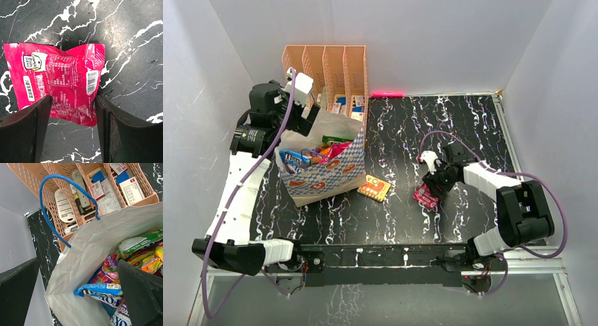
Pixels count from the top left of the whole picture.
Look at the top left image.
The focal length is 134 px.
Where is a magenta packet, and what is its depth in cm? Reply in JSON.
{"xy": [60, 76], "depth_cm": 12.6}
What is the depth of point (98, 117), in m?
0.130
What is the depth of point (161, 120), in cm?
16.0
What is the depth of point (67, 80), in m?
0.126
